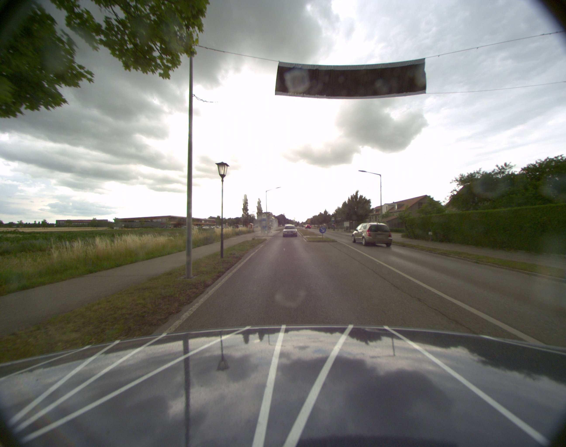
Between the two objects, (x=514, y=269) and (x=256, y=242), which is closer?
(x=514, y=269)

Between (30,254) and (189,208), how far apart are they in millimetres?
15569

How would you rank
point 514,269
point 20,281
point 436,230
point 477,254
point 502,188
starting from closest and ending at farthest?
point 20,281, point 514,269, point 477,254, point 436,230, point 502,188

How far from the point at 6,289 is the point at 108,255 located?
10.5 feet

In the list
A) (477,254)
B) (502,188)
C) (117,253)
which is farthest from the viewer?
(502,188)

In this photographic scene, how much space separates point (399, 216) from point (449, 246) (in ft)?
93.0

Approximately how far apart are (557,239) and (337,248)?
8.90 m

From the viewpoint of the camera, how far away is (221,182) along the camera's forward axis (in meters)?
8.69

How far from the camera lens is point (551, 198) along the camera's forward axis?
1415 cm

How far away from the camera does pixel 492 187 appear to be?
16.8m

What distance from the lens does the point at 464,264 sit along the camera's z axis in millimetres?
8061

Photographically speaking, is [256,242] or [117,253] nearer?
[117,253]

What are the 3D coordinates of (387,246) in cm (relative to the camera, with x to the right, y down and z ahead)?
(611, 119, 1171)

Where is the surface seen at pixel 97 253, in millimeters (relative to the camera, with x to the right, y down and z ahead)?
(-7430, 1126, 7923)

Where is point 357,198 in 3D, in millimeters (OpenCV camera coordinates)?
(12245, -4511, 33063)

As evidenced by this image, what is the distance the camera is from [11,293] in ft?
16.8

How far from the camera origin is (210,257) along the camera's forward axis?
9748 millimetres

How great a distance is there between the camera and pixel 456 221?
12.6m

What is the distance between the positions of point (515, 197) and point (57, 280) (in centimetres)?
2447

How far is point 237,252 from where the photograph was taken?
11846 mm

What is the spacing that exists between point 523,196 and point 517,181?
1277 millimetres

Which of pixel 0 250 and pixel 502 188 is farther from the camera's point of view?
pixel 502 188

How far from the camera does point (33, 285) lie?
553 centimetres
